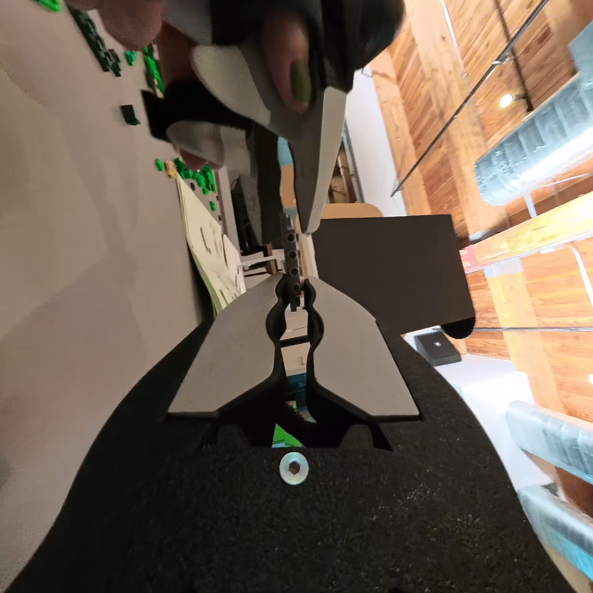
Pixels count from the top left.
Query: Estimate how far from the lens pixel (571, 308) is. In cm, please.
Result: 237.5 centimetres
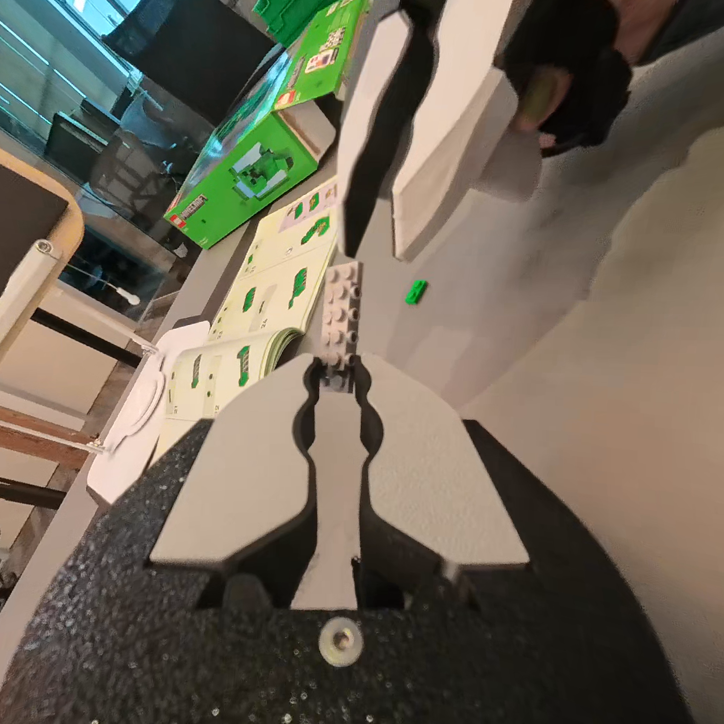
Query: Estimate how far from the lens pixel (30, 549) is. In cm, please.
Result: 245.7 centimetres
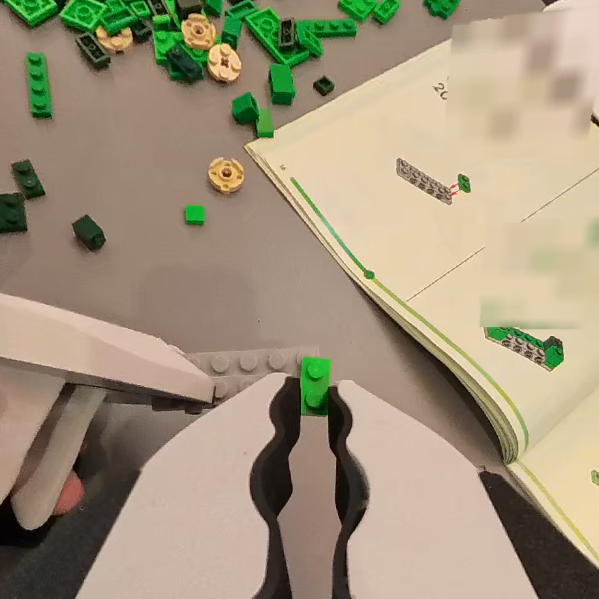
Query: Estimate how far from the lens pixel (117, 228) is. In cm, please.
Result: 24.3 centimetres
